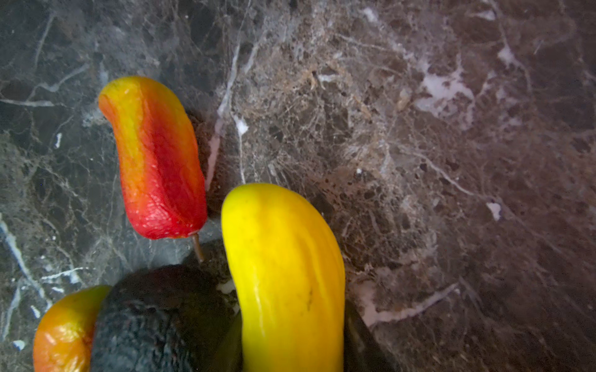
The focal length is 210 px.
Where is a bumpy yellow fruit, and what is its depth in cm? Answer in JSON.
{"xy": [282, 250], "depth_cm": 7.5}
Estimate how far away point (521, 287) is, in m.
0.102
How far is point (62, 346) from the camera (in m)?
0.094
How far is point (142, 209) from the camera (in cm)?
9.1
